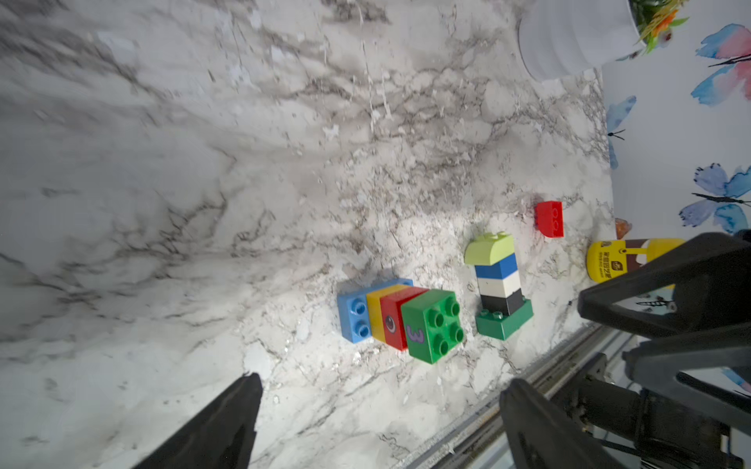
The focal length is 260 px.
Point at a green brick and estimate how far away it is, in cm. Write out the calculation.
Position in the image: (434, 333)
Edge pixels: (405, 331), (459, 321)
Size in the image = √((459 - 405)² + (331 - 321)²) = 55 px
Physical size ≈ 3.5 cm
Depth = focal length · physical size / size in the image = 260 · 3.5 / 55 = 16.5 cm
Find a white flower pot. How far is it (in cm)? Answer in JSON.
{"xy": [575, 34], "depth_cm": 31.5}
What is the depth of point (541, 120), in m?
0.400
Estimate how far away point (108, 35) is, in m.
0.143
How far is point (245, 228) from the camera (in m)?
0.175
